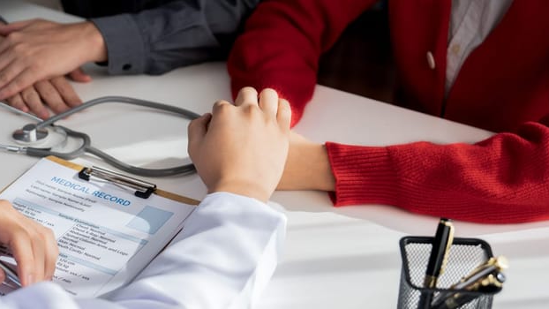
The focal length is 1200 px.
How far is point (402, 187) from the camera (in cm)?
144.7
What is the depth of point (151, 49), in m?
1.77
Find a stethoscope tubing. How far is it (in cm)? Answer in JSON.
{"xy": [78, 135], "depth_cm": 158.4}
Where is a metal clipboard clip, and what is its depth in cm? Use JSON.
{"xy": [119, 180], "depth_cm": 148.3}
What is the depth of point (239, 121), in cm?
141.9
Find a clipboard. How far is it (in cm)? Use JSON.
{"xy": [96, 222], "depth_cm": 140.9}
